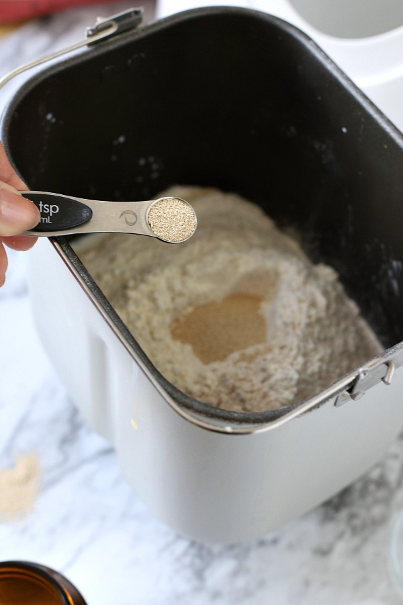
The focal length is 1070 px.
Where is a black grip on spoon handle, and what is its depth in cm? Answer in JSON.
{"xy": [58, 211], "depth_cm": 44.5}
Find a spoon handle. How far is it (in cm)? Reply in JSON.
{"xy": [91, 215], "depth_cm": 44.8}
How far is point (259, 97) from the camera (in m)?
0.57
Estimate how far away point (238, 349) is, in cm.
55.3
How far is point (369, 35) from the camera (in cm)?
55.3
